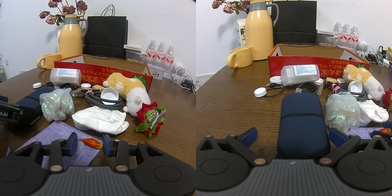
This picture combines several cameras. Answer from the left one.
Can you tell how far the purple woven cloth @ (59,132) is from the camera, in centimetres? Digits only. 17
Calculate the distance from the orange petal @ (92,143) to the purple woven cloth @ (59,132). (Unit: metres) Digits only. 0.06
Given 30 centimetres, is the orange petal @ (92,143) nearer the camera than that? yes
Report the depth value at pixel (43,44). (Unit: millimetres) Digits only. 889
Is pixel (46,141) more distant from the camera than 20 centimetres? no
